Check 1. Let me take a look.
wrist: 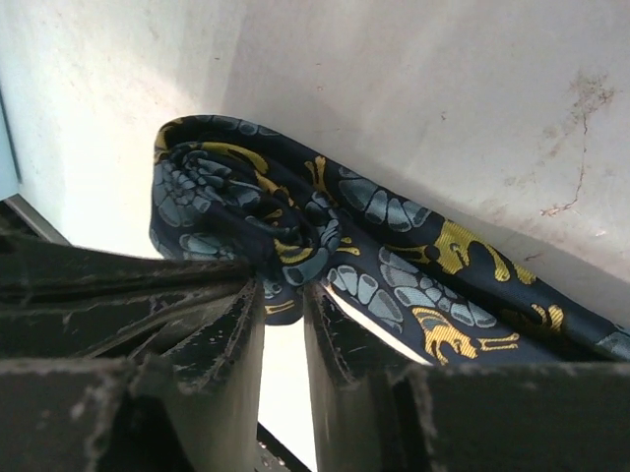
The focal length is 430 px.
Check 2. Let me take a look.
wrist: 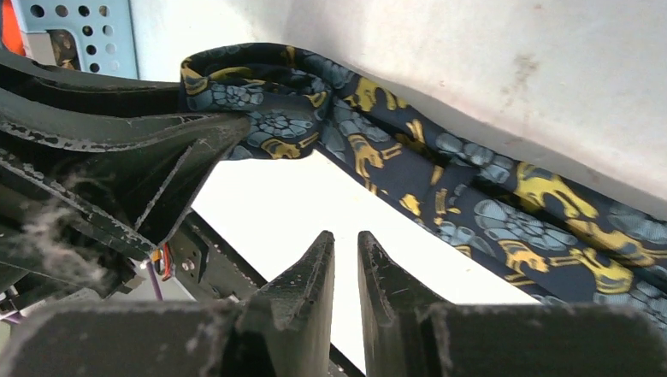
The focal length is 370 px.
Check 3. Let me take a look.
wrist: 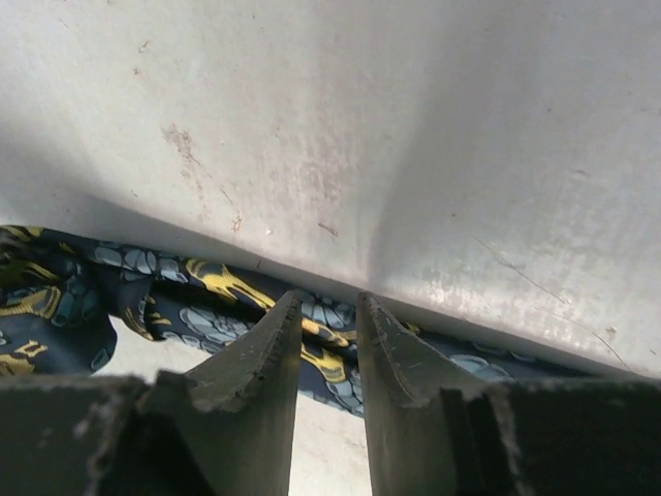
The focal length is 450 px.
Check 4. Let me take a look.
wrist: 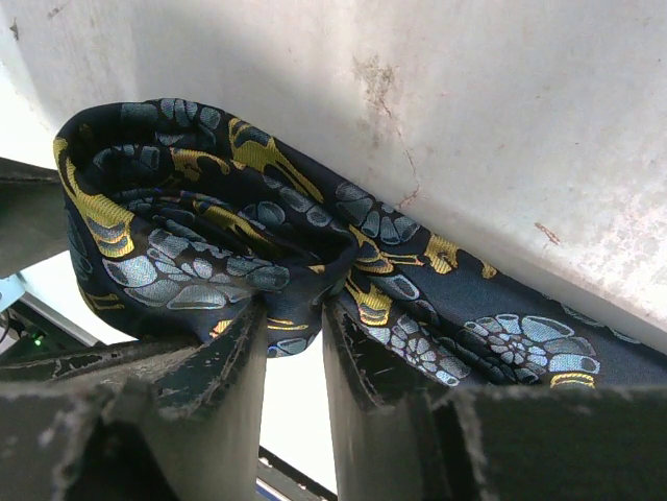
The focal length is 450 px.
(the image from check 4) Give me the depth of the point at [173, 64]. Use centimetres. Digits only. 13.9
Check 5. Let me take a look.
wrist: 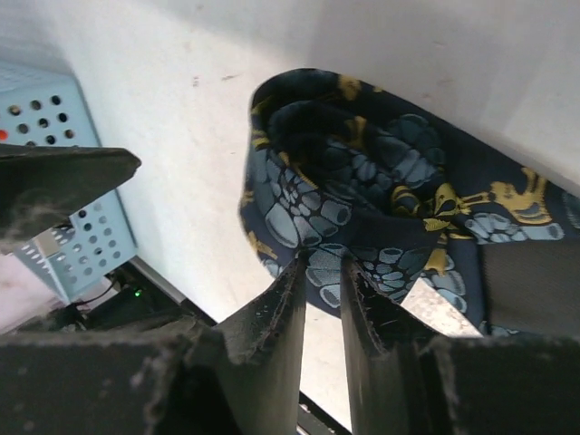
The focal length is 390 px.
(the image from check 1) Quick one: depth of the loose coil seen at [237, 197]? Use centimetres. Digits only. 15.6
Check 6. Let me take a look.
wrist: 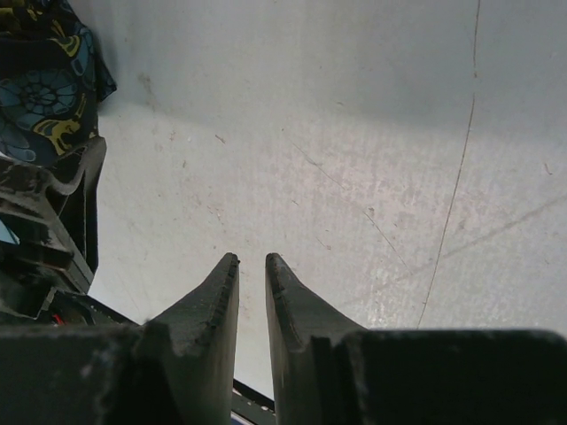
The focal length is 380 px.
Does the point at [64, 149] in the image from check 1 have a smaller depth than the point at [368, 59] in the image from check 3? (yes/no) No
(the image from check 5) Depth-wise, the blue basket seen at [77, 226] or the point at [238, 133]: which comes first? point at [238, 133]
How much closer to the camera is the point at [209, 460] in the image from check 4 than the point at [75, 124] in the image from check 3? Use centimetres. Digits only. 9.8
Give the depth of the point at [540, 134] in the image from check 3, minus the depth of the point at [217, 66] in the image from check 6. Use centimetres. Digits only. -8.3
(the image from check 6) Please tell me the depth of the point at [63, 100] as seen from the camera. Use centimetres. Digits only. 18.9
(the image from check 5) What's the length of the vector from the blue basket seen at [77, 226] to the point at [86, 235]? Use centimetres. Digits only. 1.4
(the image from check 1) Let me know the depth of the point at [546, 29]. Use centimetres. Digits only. 11.6
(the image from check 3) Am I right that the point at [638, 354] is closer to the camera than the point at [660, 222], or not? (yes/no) No
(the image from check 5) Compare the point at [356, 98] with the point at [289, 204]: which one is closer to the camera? point at [289, 204]
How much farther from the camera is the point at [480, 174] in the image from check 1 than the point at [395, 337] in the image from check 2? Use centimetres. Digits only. 10.0
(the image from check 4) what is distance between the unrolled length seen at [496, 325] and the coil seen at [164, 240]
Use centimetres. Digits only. 9.6
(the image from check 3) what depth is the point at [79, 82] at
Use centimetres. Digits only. 14.6
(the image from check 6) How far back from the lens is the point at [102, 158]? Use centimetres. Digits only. 20.4
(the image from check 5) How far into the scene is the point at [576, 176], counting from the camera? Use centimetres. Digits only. 12.6
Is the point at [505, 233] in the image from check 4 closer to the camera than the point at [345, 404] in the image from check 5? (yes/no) Yes
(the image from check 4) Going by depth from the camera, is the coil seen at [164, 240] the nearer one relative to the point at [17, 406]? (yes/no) No
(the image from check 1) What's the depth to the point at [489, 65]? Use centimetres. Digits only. 12.7
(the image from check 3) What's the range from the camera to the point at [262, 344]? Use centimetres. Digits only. 9.8
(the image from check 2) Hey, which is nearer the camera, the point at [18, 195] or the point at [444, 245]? point at [18, 195]
